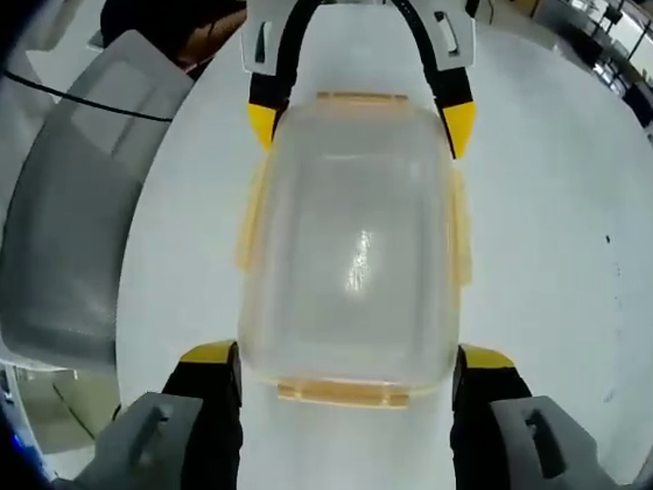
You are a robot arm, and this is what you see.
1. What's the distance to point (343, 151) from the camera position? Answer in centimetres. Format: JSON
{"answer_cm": 14}
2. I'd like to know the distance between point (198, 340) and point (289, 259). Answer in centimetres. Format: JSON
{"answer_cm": 13}
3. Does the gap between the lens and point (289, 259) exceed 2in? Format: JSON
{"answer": true}
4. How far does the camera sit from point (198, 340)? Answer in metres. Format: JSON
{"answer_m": 0.18}
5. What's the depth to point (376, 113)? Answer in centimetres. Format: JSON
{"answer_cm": 14}
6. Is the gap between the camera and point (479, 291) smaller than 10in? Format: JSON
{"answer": true}
